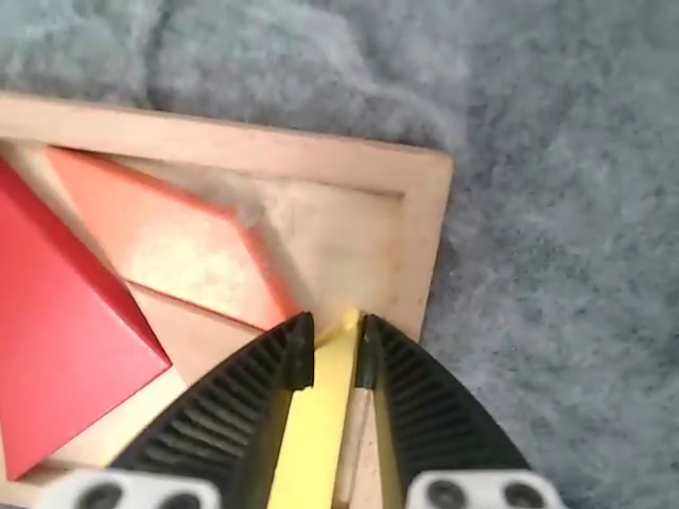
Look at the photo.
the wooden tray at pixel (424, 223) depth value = 11 centimetres
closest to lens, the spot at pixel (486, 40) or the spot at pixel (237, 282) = The spot at pixel (486, 40)
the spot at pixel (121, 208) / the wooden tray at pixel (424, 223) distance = 8 centimetres
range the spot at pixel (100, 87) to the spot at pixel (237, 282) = 6 centimetres
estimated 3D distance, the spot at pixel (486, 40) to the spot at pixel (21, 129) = 11 centimetres
